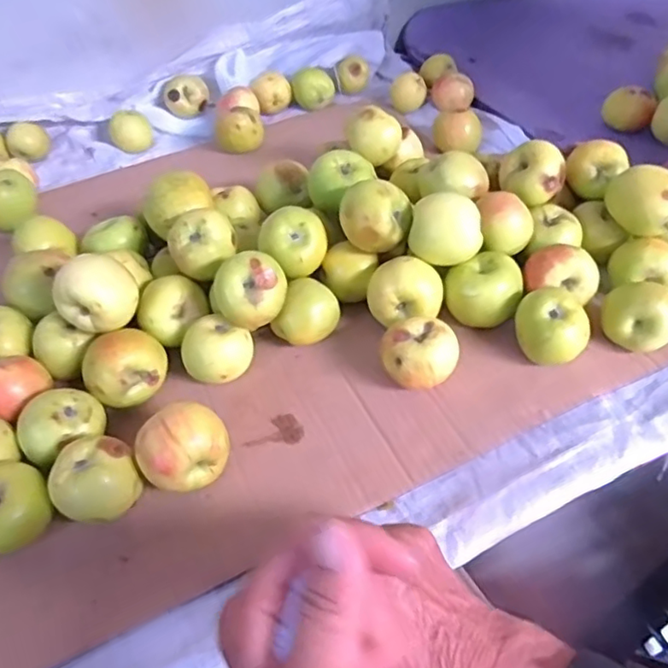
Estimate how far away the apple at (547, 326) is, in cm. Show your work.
Endpoints: (552, 287), (552, 365)
True span ≈ 6.7 cm
Span in the image = 365 - 287 = 78 px
Focal length ≈ 600 px
Distance from the camera = focal length × true span / span in the image = 600 × 6.7 / 78 = 51.5 cm
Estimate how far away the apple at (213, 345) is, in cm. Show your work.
Endpoints: (180, 349), (254, 349)
True span ≈ 6.4 cm
Span in the image = 254 - 180 = 74 px
Distance from the camera = focal length × true span / span in the image = 600 × 6.4 / 74 = 51.9 cm
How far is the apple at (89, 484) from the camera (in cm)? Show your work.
Endpoints: (47, 483), (143, 483)
True span ≈ 7.0 cm
Span in the image = 143 - 47 = 96 px
Distance from the camera = focal length × true span / span in the image = 600 × 7.0 / 96 = 43.8 cm
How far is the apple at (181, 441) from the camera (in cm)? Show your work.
Endpoints: (133, 447), (230, 447)
True span ≈ 7.2 cm
Span in the image = 230 - 133 = 97 px
Distance from the camera = focal length × true span / span in the image = 600 × 7.2 / 97 = 44.5 cm
